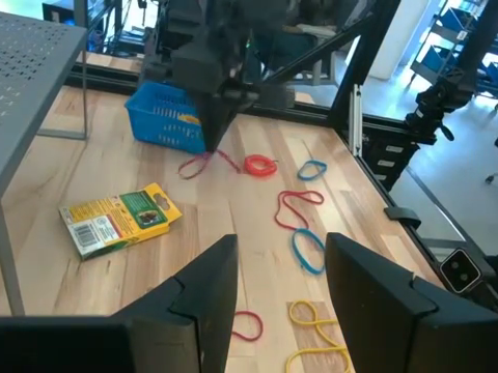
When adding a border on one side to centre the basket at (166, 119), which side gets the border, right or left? left
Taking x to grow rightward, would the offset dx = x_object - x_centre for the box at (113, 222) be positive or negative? negative
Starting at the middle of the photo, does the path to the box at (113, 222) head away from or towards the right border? away from
